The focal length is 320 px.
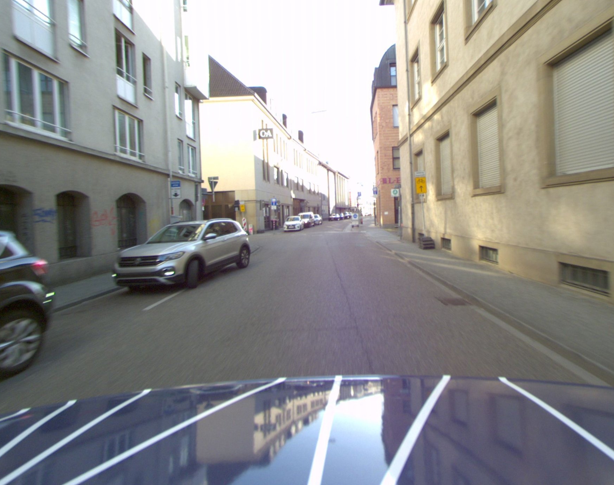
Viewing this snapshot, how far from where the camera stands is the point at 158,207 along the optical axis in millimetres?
13267

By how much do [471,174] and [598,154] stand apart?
3850 mm

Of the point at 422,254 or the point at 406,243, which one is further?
the point at 406,243

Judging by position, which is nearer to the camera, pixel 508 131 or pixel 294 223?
pixel 508 131

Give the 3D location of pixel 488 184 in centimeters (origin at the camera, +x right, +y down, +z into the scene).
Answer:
(467, -148, 762)

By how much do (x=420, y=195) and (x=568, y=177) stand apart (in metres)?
6.78

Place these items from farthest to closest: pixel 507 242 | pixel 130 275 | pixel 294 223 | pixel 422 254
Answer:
pixel 294 223
pixel 422 254
pixel 130 275
pixel 507 242

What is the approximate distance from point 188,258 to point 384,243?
1019 centimetres

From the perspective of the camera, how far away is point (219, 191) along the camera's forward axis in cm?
2928

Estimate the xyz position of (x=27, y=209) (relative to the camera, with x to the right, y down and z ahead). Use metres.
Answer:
(-6.13, -0.78, 7.75)

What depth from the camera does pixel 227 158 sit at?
28.9m

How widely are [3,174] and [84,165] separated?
7.59 feet

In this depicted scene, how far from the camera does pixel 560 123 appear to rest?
499 centimetres

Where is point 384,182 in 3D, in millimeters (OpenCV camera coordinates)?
(7105, -5374, 27609)

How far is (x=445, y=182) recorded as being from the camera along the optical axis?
10995mm

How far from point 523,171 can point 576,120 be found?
133 cm

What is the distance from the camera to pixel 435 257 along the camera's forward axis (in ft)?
33.6

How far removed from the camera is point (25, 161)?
764cm

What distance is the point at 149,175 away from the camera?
1240cm

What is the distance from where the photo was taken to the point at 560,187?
4.86 m

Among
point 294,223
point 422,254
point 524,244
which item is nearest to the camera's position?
point 524,244

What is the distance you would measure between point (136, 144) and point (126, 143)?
0.71 meters

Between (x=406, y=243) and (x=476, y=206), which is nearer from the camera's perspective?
(x=476, y=206)
